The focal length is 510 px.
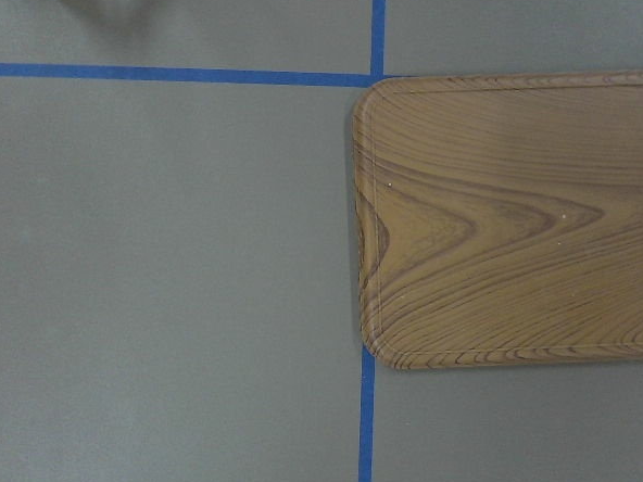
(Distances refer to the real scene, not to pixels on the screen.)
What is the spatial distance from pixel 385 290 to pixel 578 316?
0.471 ft

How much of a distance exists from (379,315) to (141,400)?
18.9cm

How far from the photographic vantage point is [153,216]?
1.258ft

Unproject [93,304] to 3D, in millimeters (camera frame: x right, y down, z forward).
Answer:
(-172, 48, 381)

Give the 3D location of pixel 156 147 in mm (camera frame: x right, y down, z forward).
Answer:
(-125, -71, 385)

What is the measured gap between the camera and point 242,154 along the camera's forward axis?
38.5 cm

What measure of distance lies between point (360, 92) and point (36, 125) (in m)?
0.25

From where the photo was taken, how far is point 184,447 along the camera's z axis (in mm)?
378

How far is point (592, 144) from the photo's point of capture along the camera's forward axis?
0.37m

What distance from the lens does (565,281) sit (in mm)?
371

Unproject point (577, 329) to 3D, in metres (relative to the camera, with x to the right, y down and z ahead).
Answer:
(0.188, 0.065, 0.370)

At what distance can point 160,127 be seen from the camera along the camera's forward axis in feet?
1.27

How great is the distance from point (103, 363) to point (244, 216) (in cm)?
15.3

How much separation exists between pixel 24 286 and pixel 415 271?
11.56 inches

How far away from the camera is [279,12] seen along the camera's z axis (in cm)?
38.9

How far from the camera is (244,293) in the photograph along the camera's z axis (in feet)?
1.25

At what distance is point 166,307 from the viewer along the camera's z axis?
38.1 centimetres

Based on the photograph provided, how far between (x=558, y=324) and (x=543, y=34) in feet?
0.72
